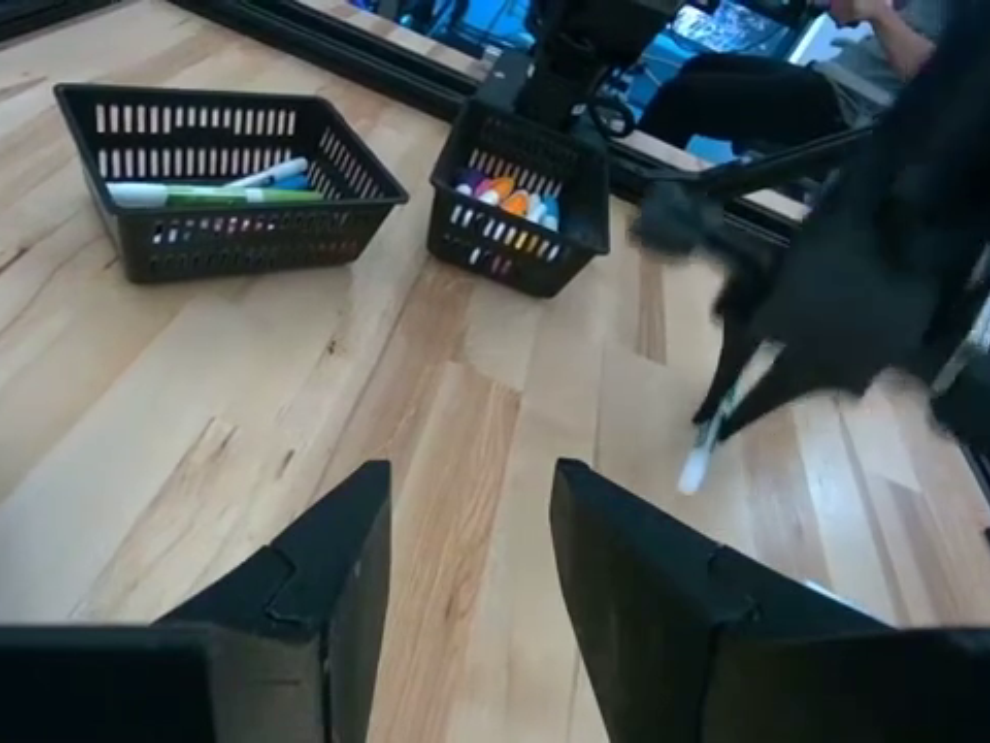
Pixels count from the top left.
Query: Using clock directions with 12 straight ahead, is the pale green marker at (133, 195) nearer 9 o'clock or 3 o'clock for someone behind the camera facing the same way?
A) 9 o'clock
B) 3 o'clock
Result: A) 9 o'clock
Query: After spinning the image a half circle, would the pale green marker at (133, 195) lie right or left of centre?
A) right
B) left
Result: A) right
